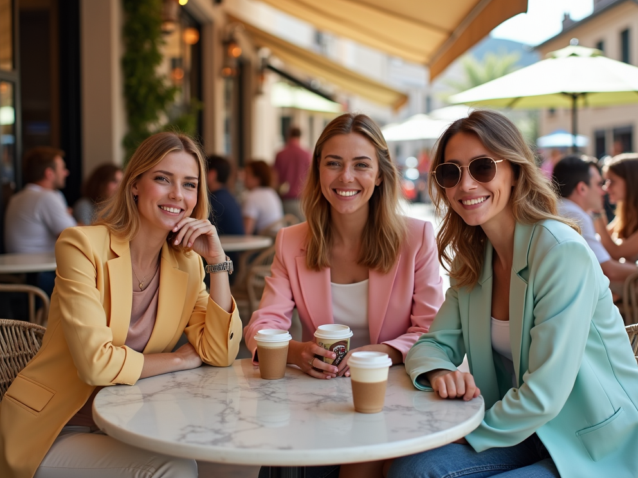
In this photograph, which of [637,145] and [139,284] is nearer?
[139,284]

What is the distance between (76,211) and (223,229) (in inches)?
47.3

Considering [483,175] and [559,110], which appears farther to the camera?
[559,110]

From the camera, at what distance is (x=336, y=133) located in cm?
243

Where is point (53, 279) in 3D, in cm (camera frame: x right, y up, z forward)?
(-179, -27, 441)

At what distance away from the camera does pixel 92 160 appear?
228 inches

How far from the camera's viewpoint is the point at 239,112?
12.8 meters

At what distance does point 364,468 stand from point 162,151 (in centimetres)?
119

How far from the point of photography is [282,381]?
6.10 feet

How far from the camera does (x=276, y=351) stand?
1836mm

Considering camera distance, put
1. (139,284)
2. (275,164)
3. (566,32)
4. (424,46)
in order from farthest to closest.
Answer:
(566,32) → (275,164) → (424,46) → (139,284)

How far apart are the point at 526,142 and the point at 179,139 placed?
3.74ft

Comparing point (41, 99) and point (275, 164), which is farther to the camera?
point (275, 164)

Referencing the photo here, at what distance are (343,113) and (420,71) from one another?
4302 cm

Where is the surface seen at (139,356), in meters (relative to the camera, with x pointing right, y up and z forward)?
(-0.51, -0.34, 1.88)

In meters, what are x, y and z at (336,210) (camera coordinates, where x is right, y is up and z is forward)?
(0.07, 0.11, 2.49)

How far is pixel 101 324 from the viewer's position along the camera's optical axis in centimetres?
190

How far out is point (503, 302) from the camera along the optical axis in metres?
2.00

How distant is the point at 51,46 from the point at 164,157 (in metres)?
4.22

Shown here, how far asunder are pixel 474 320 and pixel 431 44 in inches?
225

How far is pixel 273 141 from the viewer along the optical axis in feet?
54.6

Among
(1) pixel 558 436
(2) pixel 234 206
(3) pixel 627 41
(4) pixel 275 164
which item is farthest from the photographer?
(3) pixel 627 41

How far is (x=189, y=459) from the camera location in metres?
1.76
